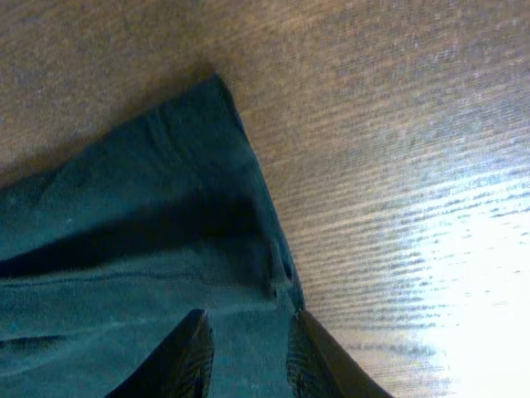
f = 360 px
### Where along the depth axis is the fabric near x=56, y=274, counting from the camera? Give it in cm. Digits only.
15.6

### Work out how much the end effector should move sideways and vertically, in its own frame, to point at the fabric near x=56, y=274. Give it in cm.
8.4 left / 2.4 down

